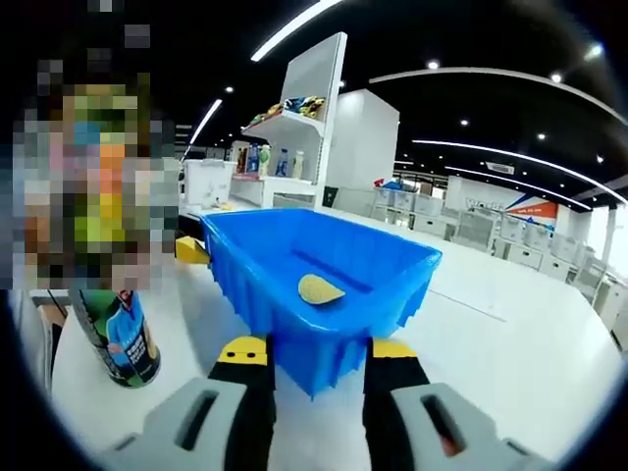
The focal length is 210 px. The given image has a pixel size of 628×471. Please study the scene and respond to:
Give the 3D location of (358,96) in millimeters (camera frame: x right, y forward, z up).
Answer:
(512, 2572, 2094)

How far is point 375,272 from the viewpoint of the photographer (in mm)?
229

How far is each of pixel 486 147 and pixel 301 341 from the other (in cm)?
526.9

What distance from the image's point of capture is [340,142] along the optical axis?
112.95 inches

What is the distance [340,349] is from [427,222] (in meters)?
2.347

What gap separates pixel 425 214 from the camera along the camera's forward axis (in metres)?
2.248

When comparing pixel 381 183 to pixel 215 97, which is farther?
pixel 215 97

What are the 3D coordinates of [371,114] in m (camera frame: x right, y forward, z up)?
(0.714, 2.714, 1.859)

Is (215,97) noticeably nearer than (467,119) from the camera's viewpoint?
No

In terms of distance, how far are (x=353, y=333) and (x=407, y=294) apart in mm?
49

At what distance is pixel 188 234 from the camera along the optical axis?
0.263 metres

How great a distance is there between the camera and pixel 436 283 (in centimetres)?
37.9

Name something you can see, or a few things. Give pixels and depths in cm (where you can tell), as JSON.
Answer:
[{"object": "chip container", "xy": [116, 339]}, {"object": "white shelf", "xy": [280, 124], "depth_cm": 108.1}]

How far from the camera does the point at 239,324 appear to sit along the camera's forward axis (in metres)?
0.204

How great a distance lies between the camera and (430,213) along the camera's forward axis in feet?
7.289

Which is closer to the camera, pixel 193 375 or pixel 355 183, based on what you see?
pixel 193 375

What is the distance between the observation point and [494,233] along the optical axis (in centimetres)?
152.1

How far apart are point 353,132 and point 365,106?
1.582ft
